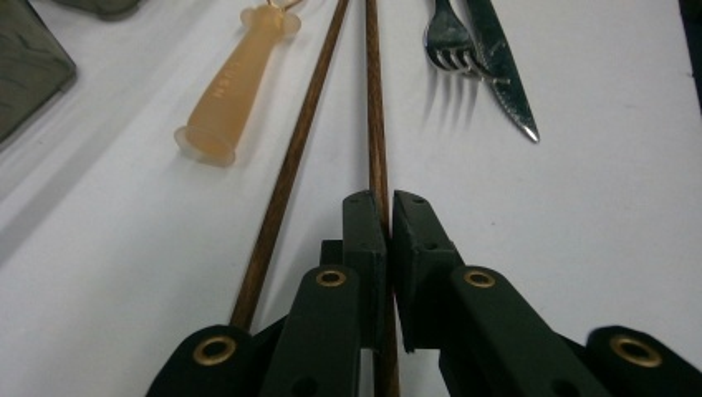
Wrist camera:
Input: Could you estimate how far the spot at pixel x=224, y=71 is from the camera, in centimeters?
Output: 13.3 cm
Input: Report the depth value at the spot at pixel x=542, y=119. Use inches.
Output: 6.0 in
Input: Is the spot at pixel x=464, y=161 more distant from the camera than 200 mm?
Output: no
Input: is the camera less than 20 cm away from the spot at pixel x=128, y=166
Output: yes
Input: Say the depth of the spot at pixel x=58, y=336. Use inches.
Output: 4.0 in
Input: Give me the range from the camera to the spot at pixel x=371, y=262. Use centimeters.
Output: 7.6 cm
